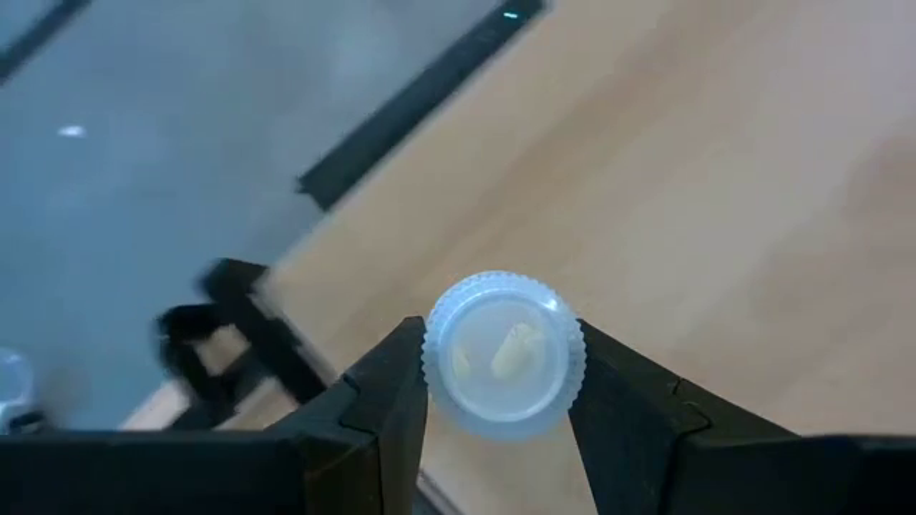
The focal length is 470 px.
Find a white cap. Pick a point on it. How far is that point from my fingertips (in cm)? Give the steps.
Where the fingertips would meet: at (503, 342), depth ~ 11.0 cm
White cap: at (504, 345), depth ~ 8.6 cm
Forward = object depth - fingertip depth = 8.6 - 11.0 = -2.4 cm
Right of the fingertips ~ -0.2 cm
Down from the fingertips ~ -0.3 cm
Total distance = sqrt(forward**2 + right**2 + down**2) = sqrt((-2.4)**2 + (-0.2)**2 + (-0.3)**2) = 2.4 cm
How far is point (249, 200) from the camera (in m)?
1.122
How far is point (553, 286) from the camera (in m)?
0.159
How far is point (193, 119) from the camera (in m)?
1.140
